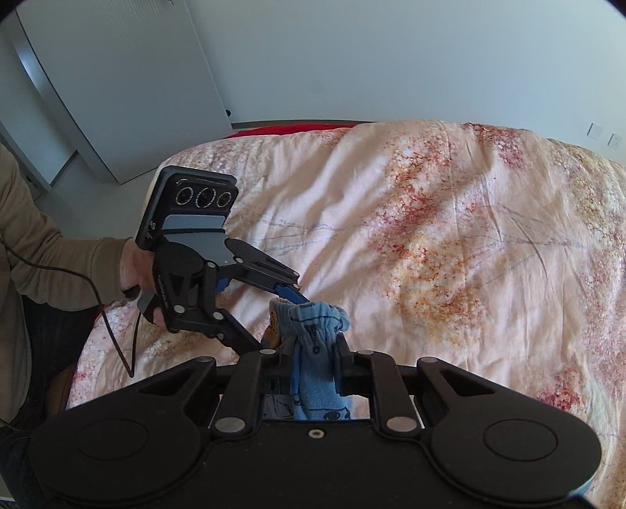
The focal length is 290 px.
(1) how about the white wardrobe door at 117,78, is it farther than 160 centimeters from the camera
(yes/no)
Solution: no
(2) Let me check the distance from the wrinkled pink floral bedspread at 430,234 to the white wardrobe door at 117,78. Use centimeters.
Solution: 149.3 centimeters
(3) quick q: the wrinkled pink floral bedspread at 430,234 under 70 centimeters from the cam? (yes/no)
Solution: yes
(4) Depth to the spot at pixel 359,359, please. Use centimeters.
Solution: 9.8 centimeters
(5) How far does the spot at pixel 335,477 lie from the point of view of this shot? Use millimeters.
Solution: 43 millimeters
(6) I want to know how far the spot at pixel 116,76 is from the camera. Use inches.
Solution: 35.4 inches
